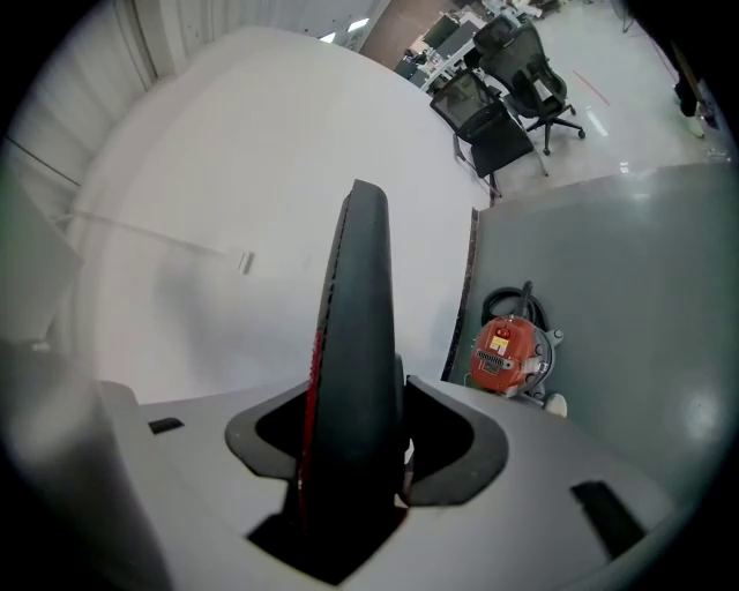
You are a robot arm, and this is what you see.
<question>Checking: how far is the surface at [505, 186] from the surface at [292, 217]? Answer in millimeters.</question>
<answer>1923 millimeters</answer>
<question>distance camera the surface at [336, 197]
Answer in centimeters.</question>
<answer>74.0 centimeters</answer>
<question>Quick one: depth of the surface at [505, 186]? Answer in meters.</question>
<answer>1.283 meters</answer>
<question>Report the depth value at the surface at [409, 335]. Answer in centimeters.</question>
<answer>93.2 centimeters</answer>
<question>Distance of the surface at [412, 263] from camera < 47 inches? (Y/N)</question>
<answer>Y</answer>
